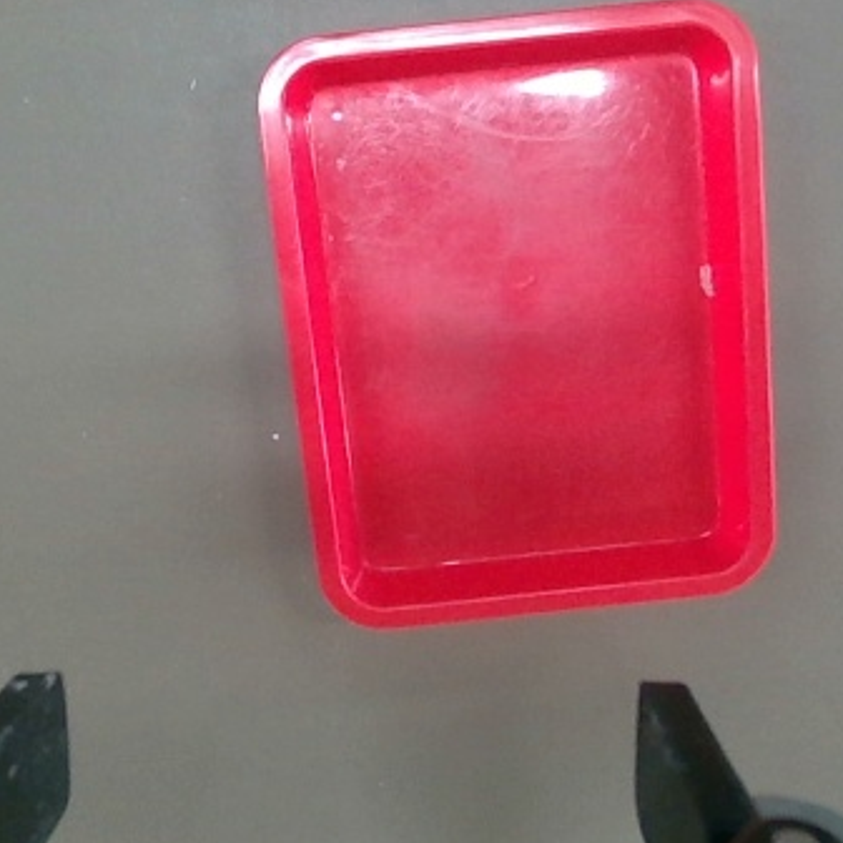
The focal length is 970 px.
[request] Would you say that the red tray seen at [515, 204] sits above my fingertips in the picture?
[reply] Yes
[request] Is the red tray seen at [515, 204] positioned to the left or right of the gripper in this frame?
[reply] Right
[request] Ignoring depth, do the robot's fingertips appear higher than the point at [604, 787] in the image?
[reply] Yes
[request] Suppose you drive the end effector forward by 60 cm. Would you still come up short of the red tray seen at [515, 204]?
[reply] No
